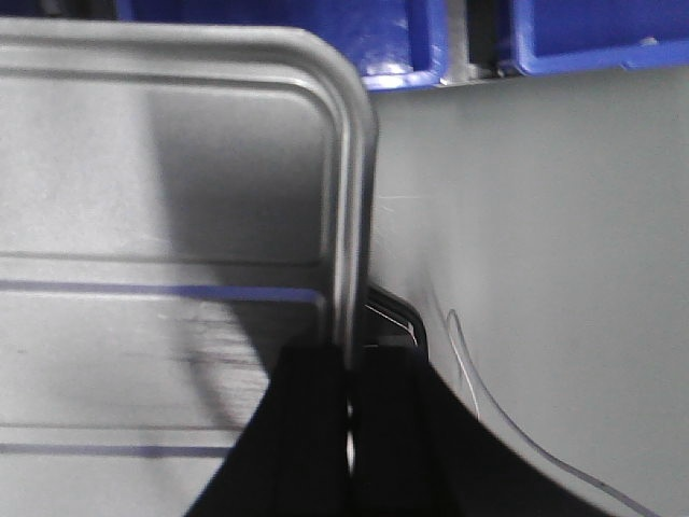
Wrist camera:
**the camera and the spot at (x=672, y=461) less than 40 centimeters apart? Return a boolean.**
False

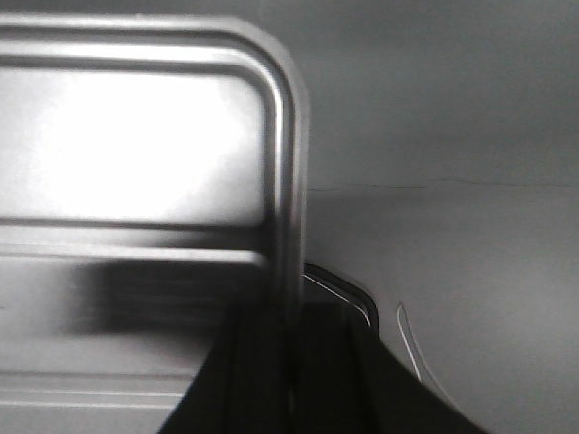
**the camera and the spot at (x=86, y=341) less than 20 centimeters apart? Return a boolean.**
True

